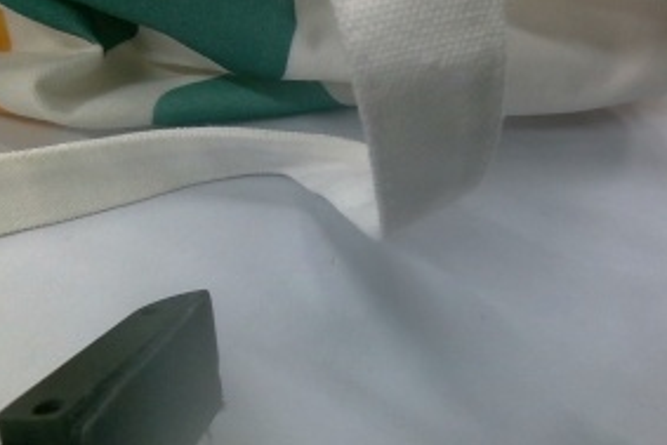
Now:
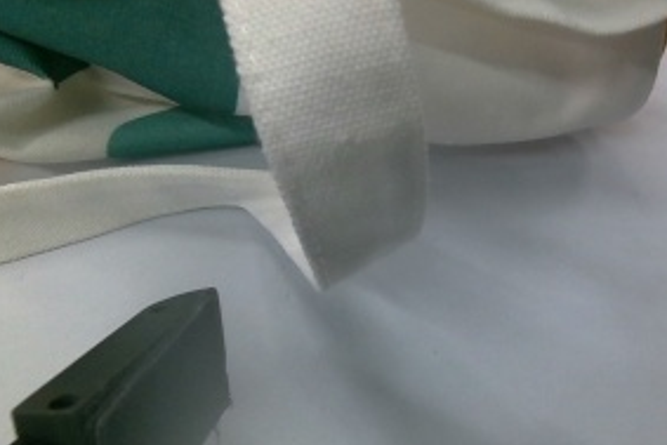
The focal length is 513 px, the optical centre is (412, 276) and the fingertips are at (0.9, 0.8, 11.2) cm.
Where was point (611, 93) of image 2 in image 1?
[658, 64]
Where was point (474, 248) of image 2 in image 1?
[519, 217]
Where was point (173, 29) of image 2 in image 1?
out of view
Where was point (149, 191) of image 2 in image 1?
[195, 155]
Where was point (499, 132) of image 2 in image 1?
[547, 101]
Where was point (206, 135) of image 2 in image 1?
[250, 104]
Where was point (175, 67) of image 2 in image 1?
[228, 27]
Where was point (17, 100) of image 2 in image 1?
[68, 64]
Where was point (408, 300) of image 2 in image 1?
[452, 266]
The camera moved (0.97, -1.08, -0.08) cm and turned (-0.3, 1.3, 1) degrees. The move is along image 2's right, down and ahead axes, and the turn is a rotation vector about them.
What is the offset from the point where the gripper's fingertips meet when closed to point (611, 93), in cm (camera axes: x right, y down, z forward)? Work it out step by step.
In image 1: (658, 64)
Lens distortion: small
Without the rotation = (658, 64) rotated by (0.3, -1.3, -1) degrees = (641, 59)
Disparity in y = 59 − 93 = -34 px
Pixels from centre = 59 − 276 = -217 px
Depth = (focal length × move down − pixels from centre × move ahead) / disparity = (513 × (-1.08) − (-217) × (-0.08)) / (-34) = (-554.04 − 17.36) / (-34) = -571.4 / (-34) = 16.8 cm
Right of the camera = (x − centre x) × depth / focal length = (611 − 412) × 16.8 / 513 = 6.5 cm
Down from the camera = (y − centre y) × depth / focal length = (93 − 276) × 16.8 / 513 = -6.0 cm
Offset = (right, down, depth) − fingertips = (6.5, -6.0, 16.8) − (0.9, 0.8, 11.2) = (5.6, -6.8, 5.6) cm
Between the fingers? no
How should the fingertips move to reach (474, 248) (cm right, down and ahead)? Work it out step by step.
In image 1: (519, 217)
Lens distortion: small
Without the rotation = (519, 217) rotated by (0.3, -1.3, -1) degrees = (506, 213)
Disparity in y = 213 − 248 = -35 px
Pixels from centre = 213 − 276 = -63 px
Depth = (focal length × move down − pixels from centre × move ahead) / disparity = (513 × (-1.08) − (-63) × (-0.08)) / (-35) = (-554.04 − 5.04) / (-35) = -559.08 / (-35) = 16.0 cm
Right of the camera = (x − centre x) × depth / focal length = (474 − 412) × 16.0 / 513 = 1.9 cm
Down from the camera = (y − centre y) × depth / focal length = (248 − 276) × 16.0 / 513 = -0.9 cm
Offset = (right, down, depth) − fingertips = (1.9, -0.9, 16.0) − (0.9, 0.8, 11.2) = (1.0, -1.7, 4.8) cm
Between the fingers? no
